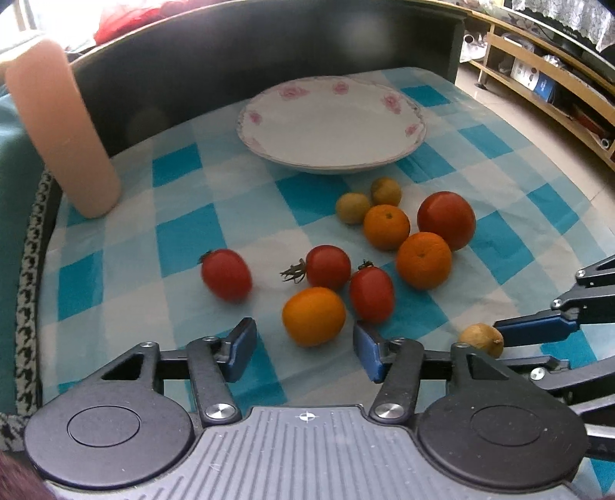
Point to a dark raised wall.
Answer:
(231,58)

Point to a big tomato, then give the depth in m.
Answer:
(446, 219), 0.173 m

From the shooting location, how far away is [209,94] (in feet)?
0.972

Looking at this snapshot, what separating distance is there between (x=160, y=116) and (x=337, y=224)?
263mm

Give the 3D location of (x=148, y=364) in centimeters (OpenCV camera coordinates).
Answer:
(-5.1, 3.4, 7.8)

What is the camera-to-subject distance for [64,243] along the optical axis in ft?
0.709

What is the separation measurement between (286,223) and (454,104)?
0.307 metres

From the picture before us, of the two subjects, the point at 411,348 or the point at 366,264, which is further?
the point at 366,264

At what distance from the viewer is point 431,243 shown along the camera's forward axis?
162mm

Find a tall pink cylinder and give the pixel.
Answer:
(62, 131)

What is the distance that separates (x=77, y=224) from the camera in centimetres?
23.0

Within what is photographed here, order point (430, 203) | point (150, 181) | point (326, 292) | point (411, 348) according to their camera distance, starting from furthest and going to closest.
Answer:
1. point (150, 181)
2. point (430, 203)
3. point (326, 292)
4. point (411, 348)

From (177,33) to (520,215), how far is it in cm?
39.1

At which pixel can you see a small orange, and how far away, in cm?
(313, 316), 15.0 cm

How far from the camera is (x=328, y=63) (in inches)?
12.71

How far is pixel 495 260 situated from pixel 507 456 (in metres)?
0.194

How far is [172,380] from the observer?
0.504 feet

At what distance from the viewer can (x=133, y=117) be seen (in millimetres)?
271

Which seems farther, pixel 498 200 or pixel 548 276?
pixel 498 200

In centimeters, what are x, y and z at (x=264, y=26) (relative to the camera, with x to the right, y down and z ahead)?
(-4.8, -26.9, 24.7)

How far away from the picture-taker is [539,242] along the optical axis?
0.194 m
